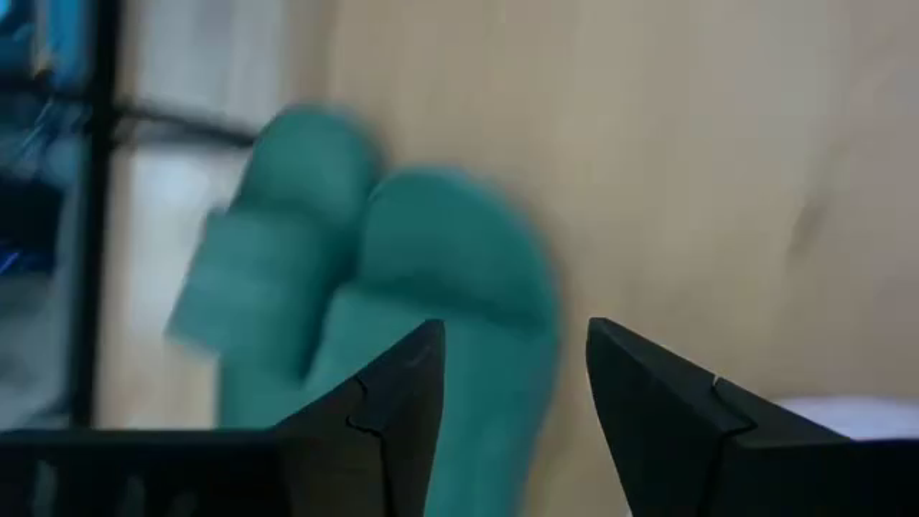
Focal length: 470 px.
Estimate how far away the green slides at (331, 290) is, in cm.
21.3
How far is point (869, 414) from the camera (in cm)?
14.4
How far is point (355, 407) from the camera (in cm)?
6.6
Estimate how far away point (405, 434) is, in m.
0.073
